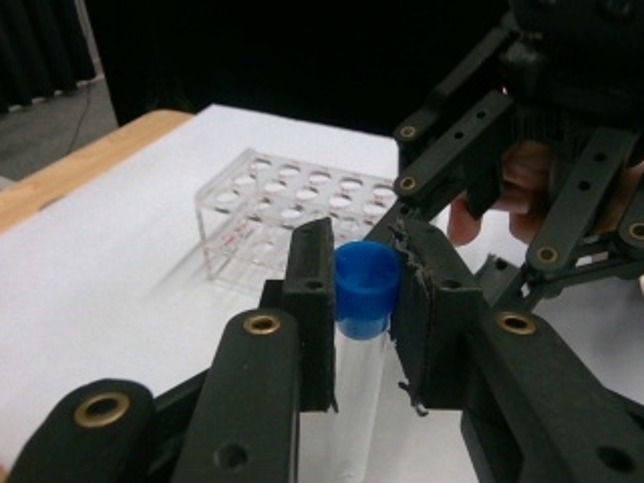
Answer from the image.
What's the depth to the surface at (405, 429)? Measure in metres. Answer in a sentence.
The range from the camera to the surface at (405, 429) is 0.240 m.

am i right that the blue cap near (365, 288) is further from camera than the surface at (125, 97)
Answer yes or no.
No

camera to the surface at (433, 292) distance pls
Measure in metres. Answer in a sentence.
Relative to the camera, the surface at (433, 292) sits at a depth of 0.075 m.

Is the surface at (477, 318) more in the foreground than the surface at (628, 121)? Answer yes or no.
Yes

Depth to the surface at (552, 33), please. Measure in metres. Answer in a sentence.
The depth of the surface at (552, 33) is 0.144 m.

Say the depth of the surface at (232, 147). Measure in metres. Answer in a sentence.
The depth of the surface at (232, 147) is 0.500 m.

